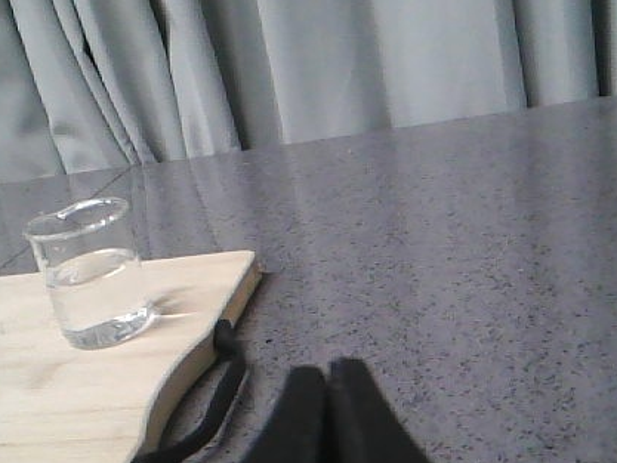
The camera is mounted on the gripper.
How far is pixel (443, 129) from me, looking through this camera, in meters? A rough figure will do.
0.69 meters
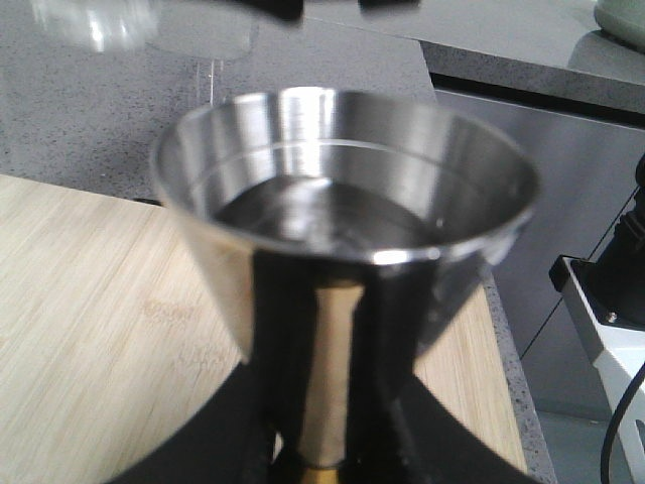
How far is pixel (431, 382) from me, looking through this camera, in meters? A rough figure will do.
0.21 meters
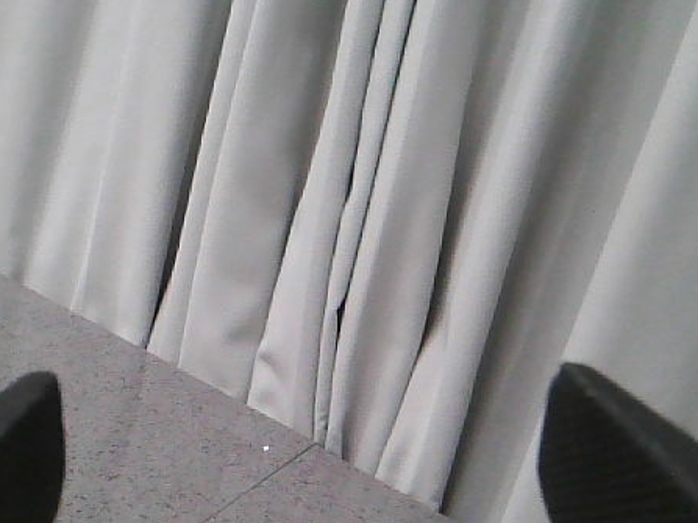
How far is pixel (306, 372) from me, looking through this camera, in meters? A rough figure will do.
0.70 meters
